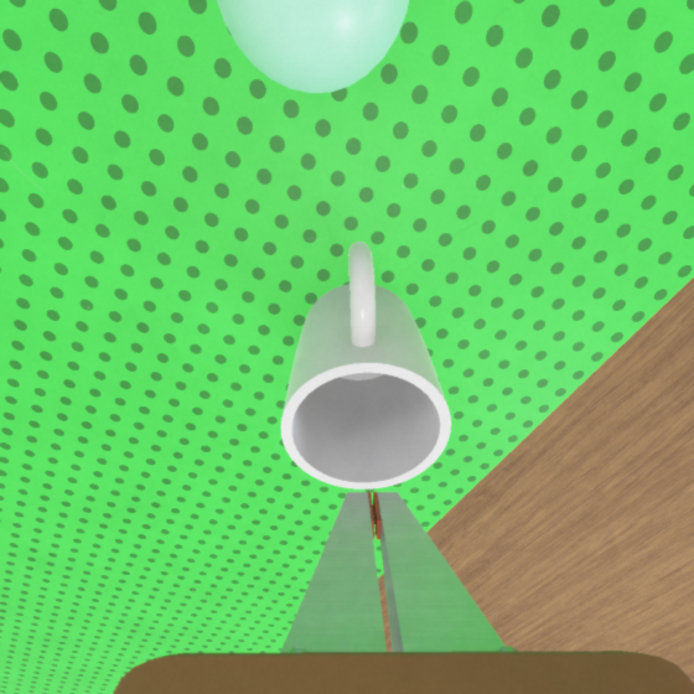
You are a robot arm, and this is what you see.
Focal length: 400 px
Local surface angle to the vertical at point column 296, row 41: 53°
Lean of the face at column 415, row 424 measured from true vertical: 1°
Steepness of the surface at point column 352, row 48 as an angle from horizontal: 50°
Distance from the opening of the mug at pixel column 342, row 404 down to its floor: 3 inches
